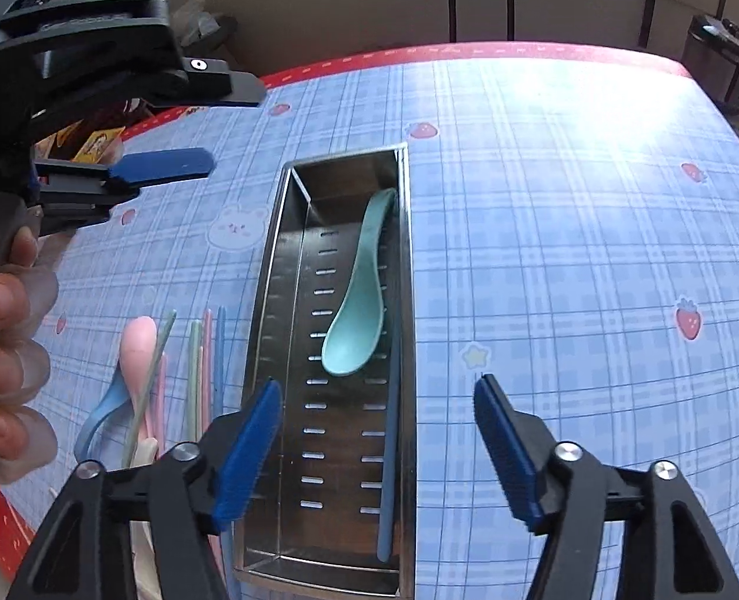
In this image, the depth of the surface at 357,444 is roughly 0.20 m.
The surface at 192,122 lies at roughly 0.42 m from the camera.
Of the surface at 260,377 and the surface at 425,277, nearest the camera position is the surface at 260,377.
The surface at 420,153 has a depth from the camera of 0.29 m.
Of the surface at 390,243 and the surface at 288,115, nearest the camera position is the surface at 390,243.
From the surface at 288,115 to the surface at 425,277 it is 0.26 m.
